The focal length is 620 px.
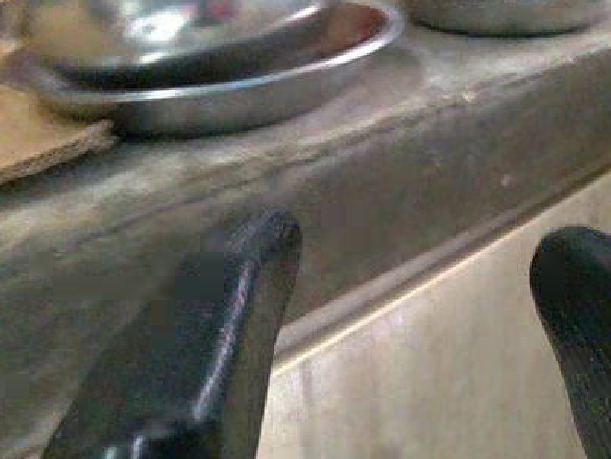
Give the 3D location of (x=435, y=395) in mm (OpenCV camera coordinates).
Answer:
(79, 101, 379)

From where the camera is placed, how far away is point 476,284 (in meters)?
0.355

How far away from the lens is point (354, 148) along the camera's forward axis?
259mm

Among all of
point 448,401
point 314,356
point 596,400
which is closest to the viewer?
point 596,400

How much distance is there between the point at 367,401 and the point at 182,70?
7.91 inches

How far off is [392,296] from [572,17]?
202 millimetres

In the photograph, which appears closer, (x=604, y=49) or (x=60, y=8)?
(x=60, y=8)

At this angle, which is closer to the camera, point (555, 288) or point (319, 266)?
point (555, 288)

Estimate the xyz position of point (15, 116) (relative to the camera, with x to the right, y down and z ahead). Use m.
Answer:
(-0.127, -0.050, 0.285)

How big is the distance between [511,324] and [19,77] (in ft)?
1.020

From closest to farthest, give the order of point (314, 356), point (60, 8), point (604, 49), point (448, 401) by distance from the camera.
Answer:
point (60, 8), point (314, 356), point (604, 49), point (448, 401)

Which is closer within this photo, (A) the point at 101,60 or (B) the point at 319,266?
(A) the point at 101,60

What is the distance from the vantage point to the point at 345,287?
0.964 ft

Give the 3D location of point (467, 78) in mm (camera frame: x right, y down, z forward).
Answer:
(83, -77, 307)

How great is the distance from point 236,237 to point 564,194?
13.30 inches

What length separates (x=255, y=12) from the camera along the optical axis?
0.240 metres

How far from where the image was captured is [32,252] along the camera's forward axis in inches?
8.06

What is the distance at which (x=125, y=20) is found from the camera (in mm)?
229

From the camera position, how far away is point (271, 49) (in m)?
0.256

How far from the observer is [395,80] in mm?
315

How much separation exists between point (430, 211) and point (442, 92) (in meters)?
0.059

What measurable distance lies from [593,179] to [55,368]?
0.332 m

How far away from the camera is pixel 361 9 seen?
0.347m
